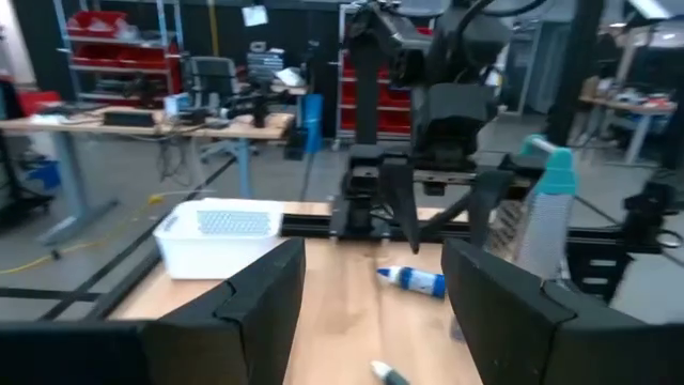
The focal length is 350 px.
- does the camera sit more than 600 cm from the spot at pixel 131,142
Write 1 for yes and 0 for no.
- 0
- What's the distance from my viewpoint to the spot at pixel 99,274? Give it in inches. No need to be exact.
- 76 in, roughly.
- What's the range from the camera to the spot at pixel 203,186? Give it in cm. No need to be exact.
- Looks like 315 cm.
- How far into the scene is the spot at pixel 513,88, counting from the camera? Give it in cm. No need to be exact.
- Approximately 494 cm.
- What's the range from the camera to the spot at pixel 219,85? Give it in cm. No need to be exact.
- 352 cm from the camera.
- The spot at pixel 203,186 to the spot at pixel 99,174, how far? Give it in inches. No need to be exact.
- Around 43 in, point to point.
